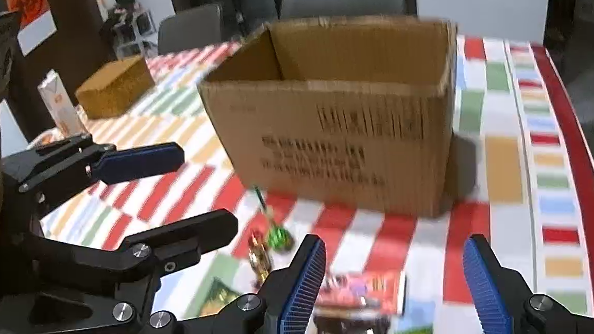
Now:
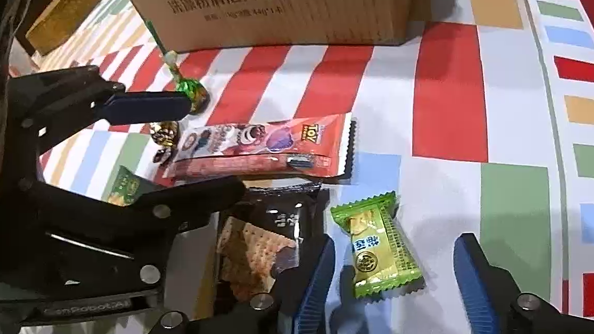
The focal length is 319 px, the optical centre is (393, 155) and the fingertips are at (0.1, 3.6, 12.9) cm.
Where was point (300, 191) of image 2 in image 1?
[374, 322]
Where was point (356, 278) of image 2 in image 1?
out of view
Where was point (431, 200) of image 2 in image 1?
[455, 330]
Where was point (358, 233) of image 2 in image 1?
out of view
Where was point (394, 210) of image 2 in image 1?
out of view
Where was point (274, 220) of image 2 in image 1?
out of view
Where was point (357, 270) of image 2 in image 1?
out of view
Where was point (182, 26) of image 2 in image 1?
[268, 177]
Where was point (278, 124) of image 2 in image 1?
[355, 277]
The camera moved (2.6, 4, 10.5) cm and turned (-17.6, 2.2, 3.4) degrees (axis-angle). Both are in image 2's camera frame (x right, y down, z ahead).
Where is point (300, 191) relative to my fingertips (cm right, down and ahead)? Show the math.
Same point in image 1: (374, 322)
Lens distortion: significant, but it mostly cancels in the depth
Without the rotation = (374, 322) rotated by (17.6, -2.2, -3.4) degrees = (370, 213)
Disparity in x = 370 − 300 = 70 px
Pixels from centre = 370 − 393 = -23 px
Depth = (focal length × move right − pixels from centre × move ahead) / disparity = (319 × 2.6 − (-23) × 10.5) / 70 = (829.4 − (-241.5)) / 70 = 1070.9 / 70 = 15.3 cm
Right of the camera ≈ -4.6 cm
Down from the camera ≈ 1.8 cm
From the fingertips = (right, down, depth) − fingertips = (-4.6, 1.8, 15.3) − (0.1, 3.6, 12.9) = (-4.7, -1.8, 2.4) cm
Between the fingers? no
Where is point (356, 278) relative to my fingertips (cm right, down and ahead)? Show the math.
Same point in image 1: out of view, so can't triangulate
Estimated depth ≈ 12.7 cm
Right of the camera ≈ -1.6 cm
Down from the camera ≈ 5.2 cm
From the fingertips = (right, down, depth) − fingertips = (-1.6, 5.2, 12.7) − (0.1, 3.6, 12.9) = (-1.7, 1.6, -0.2) cm
Between the fingers? maybe
